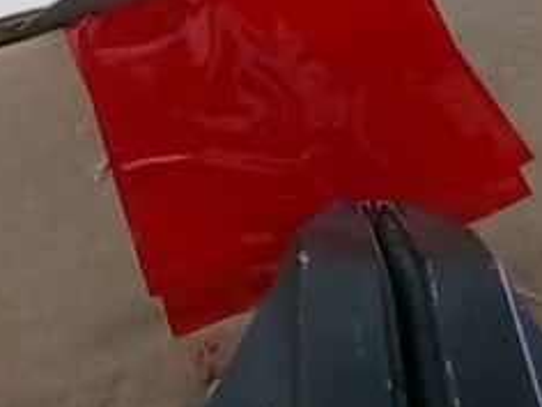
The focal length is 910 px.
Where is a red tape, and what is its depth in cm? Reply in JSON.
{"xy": [265, 95], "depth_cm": 12.1}
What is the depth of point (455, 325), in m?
0.071
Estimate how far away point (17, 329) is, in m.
0.105
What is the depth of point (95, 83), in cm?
12.3
